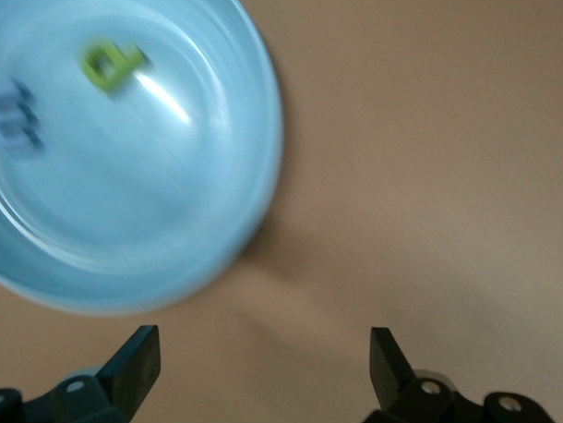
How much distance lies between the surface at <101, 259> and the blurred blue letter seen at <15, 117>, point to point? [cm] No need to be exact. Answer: ~9 centimetres
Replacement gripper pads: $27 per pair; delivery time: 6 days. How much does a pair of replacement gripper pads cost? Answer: A pair of replacement gripper pads costs $27.
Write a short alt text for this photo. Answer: An open black gripper hovers over a tan surface beside a blue plate holding small green and blue pieces.
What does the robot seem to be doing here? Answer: It seems to be moving small toy pieces to or from a plate.
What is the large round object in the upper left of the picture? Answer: A light blue plate
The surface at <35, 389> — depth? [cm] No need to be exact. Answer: ~23 centimetres
